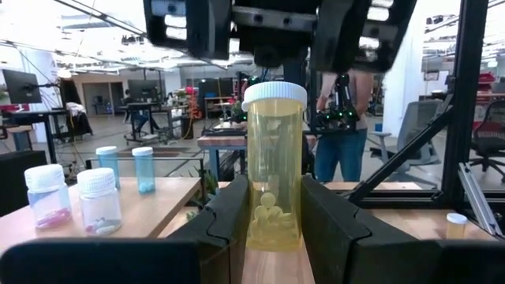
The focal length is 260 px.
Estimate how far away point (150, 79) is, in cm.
518.9
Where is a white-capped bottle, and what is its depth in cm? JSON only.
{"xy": [100, 206], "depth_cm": 25.9}
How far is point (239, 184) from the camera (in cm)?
9.5
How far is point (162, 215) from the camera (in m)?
0.293
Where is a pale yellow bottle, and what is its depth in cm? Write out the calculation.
Pixel: (274, 103)
Opposite edges: (274, 81), (274, 250)
Size in the image = 250 - 81 = 169 px
True size: about 6.5 cm
Distance from the camera = focal length * true size / size in the image = 260 * 6.5 / 169 = 10.0 cm
